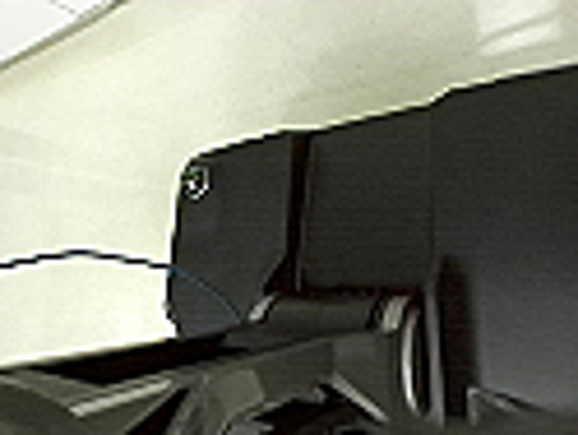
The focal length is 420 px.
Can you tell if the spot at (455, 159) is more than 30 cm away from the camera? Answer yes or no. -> Yes.
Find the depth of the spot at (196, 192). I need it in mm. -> 677 mm.
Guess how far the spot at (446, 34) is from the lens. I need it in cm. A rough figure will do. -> 78 cm.
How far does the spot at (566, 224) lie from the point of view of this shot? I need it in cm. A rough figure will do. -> 41 cm.
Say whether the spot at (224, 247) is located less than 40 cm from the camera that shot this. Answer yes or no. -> No.
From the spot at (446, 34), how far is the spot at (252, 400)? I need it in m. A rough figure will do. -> 0.77 m.
